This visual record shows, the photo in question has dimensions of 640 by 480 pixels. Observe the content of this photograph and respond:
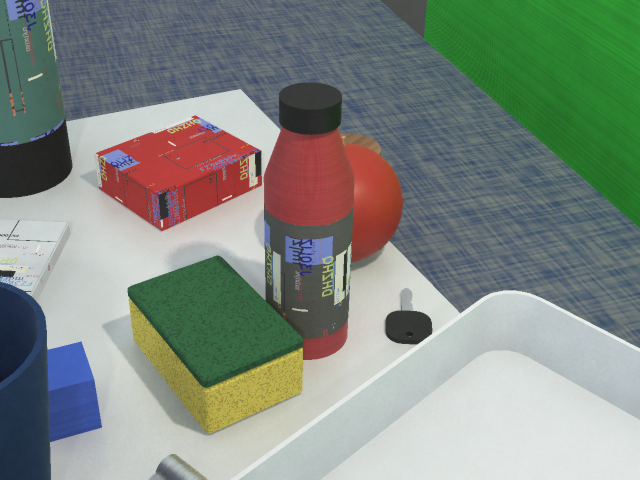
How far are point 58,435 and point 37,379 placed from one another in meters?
0.105

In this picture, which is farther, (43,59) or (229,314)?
(43,59)

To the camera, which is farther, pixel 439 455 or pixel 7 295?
pixel 439 455

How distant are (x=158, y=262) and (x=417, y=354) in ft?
0.650

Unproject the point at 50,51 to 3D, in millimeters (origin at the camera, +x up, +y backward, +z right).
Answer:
(124, -605, -178)

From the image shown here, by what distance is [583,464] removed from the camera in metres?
0.436

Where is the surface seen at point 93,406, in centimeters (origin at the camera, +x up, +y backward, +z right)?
(-8.1, -44.4, -11.0)

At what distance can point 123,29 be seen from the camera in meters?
0.895

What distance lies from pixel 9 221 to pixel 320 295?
0.233 meters

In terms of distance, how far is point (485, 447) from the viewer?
1.455 ft

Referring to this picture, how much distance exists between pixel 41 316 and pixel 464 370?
22.9cm

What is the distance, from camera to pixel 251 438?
450mm

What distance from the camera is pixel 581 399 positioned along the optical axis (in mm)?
472

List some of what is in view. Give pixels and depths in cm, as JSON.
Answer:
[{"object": "bottle", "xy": [310, 219], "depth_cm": 44.7}, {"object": "block", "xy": [71, 392], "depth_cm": 43.4}]

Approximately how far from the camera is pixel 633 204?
34.23 inches

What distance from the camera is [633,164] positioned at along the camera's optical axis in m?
0.859

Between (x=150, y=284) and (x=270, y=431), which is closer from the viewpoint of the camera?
(x=270, y=431)

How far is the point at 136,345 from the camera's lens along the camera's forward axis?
505mm
